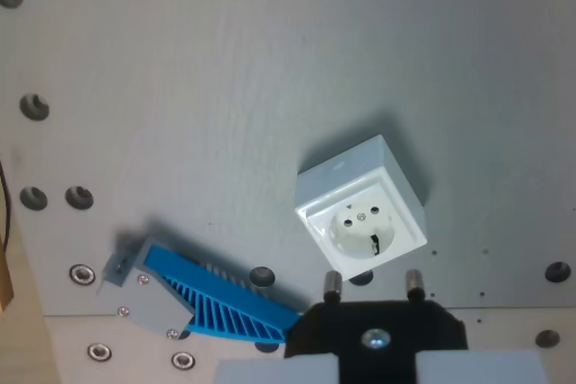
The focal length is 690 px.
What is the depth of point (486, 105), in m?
0.426
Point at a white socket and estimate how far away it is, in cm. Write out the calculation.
Location: (359, 208)
Opposite edges: (333, 157), (385, 261)
Span in the image = √((385 − 333)² + (261 − 157)²) = 116 px
Physical span ≈ 7.3 cm
Distance from the camera = focal length × physical span / span in the image = 690 × 7.3 / 116 = 43.4 cm
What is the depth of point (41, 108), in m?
0.428
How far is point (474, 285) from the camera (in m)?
0.492
